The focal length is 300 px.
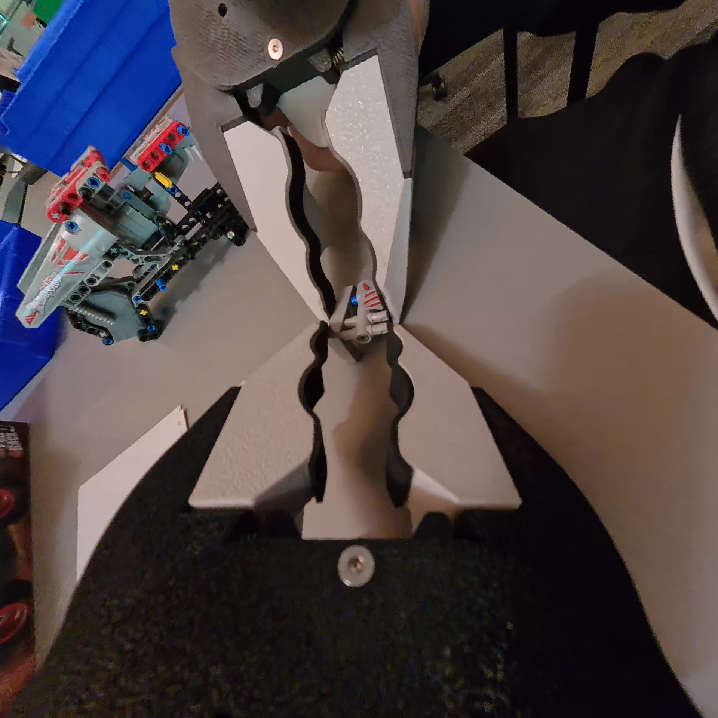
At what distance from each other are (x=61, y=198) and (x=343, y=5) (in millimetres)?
189

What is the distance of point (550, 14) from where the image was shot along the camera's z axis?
0.617ft

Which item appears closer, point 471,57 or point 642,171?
point 642,171

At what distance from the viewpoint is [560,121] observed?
0.739 ft

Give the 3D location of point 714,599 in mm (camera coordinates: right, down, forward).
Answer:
(102, 69, 86)

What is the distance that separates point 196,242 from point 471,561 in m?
0.257

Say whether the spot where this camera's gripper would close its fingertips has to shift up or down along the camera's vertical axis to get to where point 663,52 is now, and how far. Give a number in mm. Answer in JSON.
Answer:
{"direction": "up", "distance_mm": 865}

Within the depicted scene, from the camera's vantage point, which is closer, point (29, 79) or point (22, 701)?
point (22, 701)

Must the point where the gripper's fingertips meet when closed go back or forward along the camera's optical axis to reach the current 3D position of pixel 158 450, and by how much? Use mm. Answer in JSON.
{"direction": "forward", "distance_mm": 63}

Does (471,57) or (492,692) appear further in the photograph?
(471,57)

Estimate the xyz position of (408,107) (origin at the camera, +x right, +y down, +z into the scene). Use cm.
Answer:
(1.8, -9.3, 11.1)

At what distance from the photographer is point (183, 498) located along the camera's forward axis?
6.4 cm

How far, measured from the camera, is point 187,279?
264mm

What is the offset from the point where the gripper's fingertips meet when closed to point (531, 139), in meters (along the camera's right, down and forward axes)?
(0.135, -0.157, 0.082)

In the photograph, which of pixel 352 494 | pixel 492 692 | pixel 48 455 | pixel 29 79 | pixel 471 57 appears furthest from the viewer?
pixel 471 57

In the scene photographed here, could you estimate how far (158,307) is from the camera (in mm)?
273

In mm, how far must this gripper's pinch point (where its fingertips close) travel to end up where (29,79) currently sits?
522

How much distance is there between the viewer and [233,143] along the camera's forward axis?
0.130 metres

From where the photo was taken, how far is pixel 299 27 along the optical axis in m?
0.106

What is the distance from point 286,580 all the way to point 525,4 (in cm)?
30.3

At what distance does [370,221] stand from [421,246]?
46 mm

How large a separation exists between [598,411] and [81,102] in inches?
24.37

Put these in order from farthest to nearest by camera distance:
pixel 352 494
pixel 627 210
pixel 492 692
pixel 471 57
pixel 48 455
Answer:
pixel 471 57, pixel 48 455, pixel 627 210, pixel 352 494, pixel 492 692

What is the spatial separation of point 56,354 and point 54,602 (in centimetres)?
25.5

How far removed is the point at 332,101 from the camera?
0.116 meters

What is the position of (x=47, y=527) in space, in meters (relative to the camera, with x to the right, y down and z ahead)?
(-0.261, 0.141, 0.252)

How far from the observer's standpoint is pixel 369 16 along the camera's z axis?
0.104 meters
